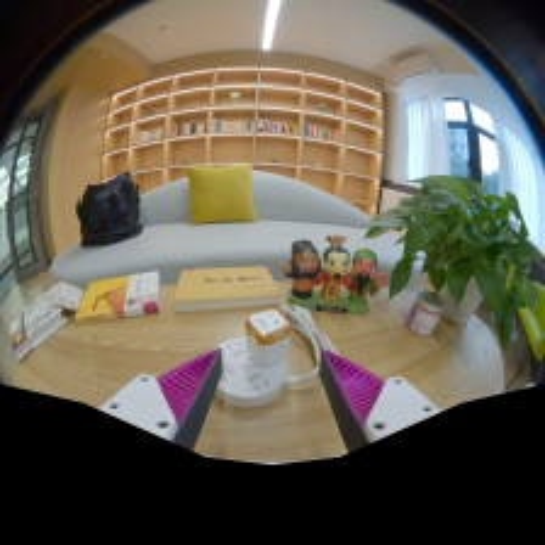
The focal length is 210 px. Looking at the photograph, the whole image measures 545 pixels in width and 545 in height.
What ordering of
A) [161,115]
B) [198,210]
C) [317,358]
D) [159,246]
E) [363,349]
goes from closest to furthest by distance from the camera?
1. [317,358]
2. [363,349]
3. [159,246]
4. [198,210]
5. [161,115]

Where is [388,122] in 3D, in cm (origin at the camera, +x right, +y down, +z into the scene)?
(165.6, -213.9, 212.2)

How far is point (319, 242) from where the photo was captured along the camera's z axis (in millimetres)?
961

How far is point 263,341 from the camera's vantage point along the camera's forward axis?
0.715ft

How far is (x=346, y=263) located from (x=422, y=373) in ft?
0.81

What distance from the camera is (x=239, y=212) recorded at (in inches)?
46.48

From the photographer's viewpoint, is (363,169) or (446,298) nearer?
(446,298)

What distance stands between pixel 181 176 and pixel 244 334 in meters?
2.67

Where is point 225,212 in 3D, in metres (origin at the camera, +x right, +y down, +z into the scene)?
(-0.271, -0.334, 1.158)

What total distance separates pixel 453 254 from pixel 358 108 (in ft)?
9.75

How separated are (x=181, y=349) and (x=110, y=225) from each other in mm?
865

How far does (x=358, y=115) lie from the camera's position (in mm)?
2210

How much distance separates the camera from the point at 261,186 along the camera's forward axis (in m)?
1.27

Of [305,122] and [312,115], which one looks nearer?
[312,115]

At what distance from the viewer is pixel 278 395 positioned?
9.25 inches

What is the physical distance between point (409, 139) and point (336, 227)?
2.33m

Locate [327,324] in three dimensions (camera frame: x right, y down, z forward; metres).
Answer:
(0.098, 0.095, 0.367)

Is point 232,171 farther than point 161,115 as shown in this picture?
No

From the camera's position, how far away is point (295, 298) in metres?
0.42

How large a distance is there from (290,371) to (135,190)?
108.3 centimetres

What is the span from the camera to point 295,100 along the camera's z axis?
6.803 feet

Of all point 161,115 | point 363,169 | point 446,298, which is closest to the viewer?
point 446,298

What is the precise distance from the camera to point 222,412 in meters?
0.20
